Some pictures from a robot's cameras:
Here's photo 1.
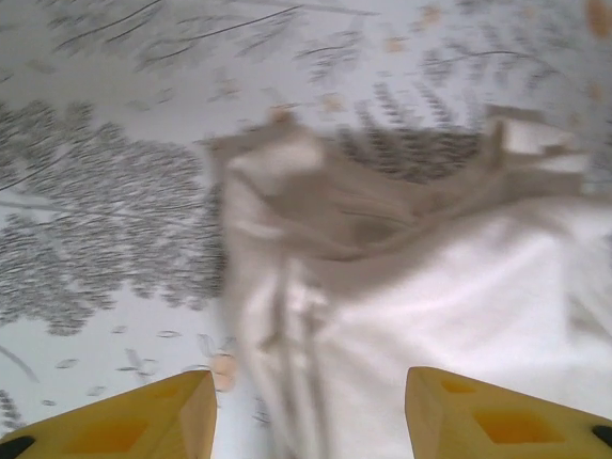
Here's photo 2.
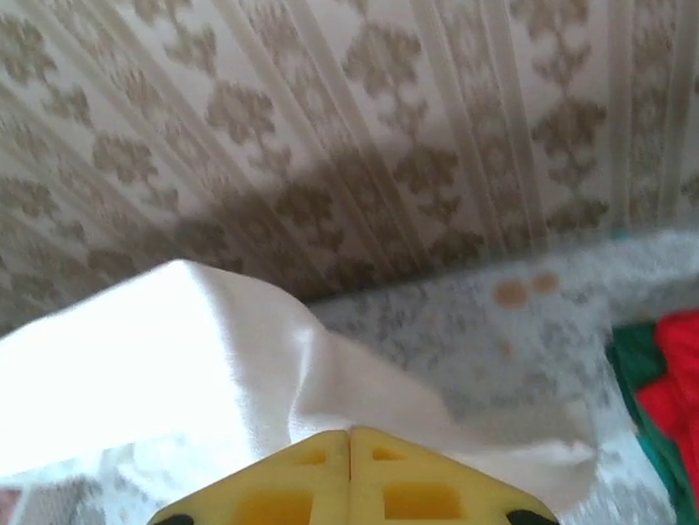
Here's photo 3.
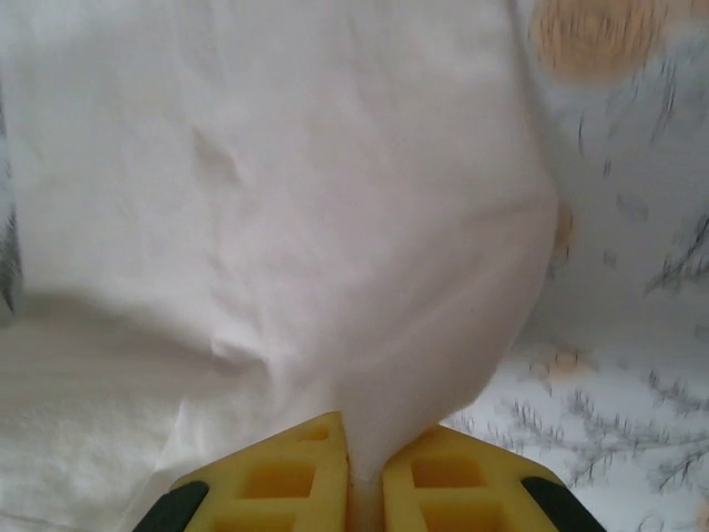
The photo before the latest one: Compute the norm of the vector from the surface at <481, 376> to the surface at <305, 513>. 50.6 centimeters.
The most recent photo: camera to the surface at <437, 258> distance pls 15.2 centimeters.
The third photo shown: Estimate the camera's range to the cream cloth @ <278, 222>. 17.4 centimeters.
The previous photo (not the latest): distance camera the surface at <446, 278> 63.5 centimeters.
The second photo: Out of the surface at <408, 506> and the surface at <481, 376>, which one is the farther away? The surface at <481, 376>.
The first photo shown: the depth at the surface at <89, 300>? 16.1 centimeters.
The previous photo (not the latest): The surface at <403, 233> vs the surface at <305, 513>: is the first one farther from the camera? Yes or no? Yes.
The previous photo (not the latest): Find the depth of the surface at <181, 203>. 56.7 centimeters.
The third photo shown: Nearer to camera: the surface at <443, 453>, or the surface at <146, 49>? The surface at <443, 453>.
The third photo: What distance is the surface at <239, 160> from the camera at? 18.0 centimeters.
